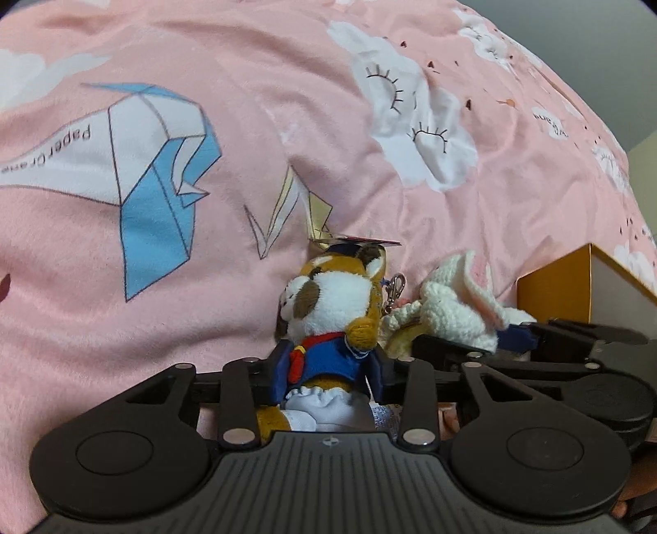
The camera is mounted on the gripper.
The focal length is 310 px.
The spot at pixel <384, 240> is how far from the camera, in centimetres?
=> 24.1 centimetres from the camera.
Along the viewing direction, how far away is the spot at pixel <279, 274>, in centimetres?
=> Its depth is about 17.1 centimetres.
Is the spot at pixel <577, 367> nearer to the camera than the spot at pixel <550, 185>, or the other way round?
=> Pretty sure it's the spot at pixel <577, 367>.
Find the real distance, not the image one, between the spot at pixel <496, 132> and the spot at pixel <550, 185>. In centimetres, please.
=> Somewhere around 10.2 centimetres.
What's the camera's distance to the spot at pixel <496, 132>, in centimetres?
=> Estimated at 32.3 centimetres.
